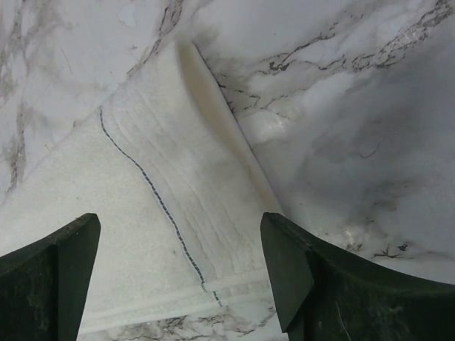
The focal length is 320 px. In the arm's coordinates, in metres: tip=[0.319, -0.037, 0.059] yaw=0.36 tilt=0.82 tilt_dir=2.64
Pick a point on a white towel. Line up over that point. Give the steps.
White towel: at (131, 166)
Going straight down, the gripper lands at: (221, 196)
Error right in the picture ≈ -0.066 m
Error up in the picture ≈ 0.010 m
Picture right, in the arm's axes = (cos(yaw), sin(yaw)) = (cos(0.36), sin(0.36)) = (0.936, 0.352)
Picture up, in the arm's axes = (-sin(yaw), cos(yaw)) = (-0.352, 0.936)
Move = error right * picture right + error up * picture up = -0.066 * (0.936, 0.352) + 0.010 * (-0.352, 0.936) = (-0.065, -0.014) m
Target = tip + move = (0.319, -0.037) + (-0.065, -0.014) = (0.254, -0.051) m
Length of the move = sqrt((-0.065)^2 + (-0.014)^2) = 0.066 m
Lined up before the move (within 0.02 m)? 0.066 >= 0.02, so no
